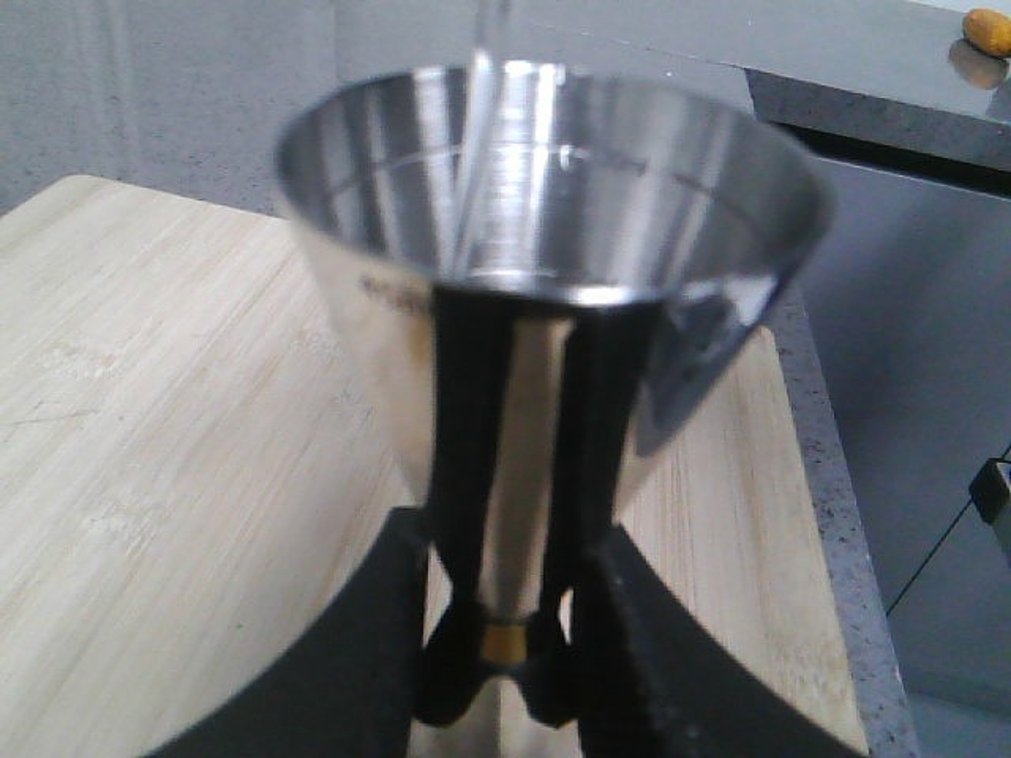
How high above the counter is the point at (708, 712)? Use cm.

10.6 centimetres

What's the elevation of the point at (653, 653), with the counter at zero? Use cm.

10.0 centimetres

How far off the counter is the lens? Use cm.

17.0 centimetres

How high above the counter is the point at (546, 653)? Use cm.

7.1 centimetres

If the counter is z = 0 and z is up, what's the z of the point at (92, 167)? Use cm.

0.0 centimetres

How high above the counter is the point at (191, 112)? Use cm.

0.0 centimetres

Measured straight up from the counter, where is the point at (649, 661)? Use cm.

10.1 centimetres

